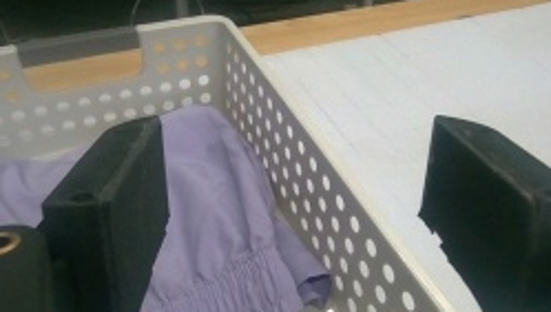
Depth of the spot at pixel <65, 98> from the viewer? 33.8cm
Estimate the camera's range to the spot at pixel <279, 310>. 22.9cm
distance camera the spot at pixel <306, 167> 26.5cm
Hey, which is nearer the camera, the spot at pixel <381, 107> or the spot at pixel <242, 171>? the spot at pixel <242, 171>
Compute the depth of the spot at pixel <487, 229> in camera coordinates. 8.7cm
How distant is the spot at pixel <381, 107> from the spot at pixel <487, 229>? 34.2cm
